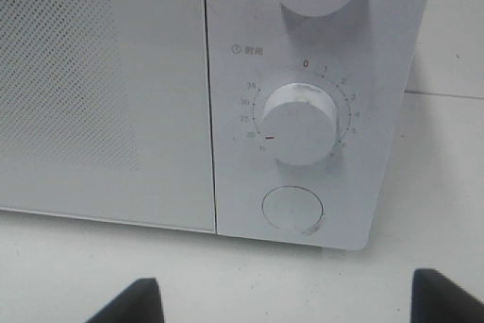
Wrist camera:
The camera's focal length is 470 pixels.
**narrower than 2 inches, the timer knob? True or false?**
True

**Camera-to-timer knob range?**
9 inches

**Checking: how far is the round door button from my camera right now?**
11 inches

